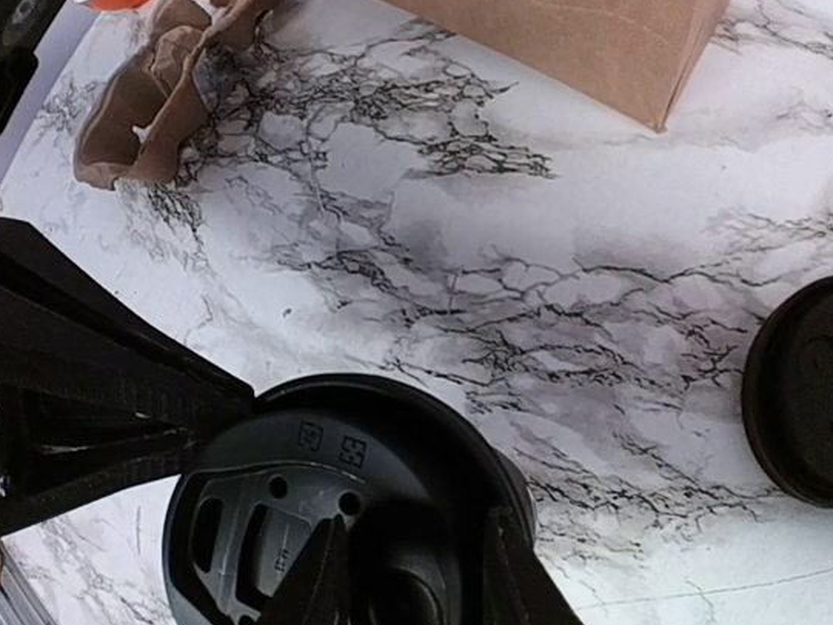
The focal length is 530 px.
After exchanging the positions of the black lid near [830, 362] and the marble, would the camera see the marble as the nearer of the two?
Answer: Yes
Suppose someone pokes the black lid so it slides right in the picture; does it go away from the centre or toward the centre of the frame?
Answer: Away from the centre
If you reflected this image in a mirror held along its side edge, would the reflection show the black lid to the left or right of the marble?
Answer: Left
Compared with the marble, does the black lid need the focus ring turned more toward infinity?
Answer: No
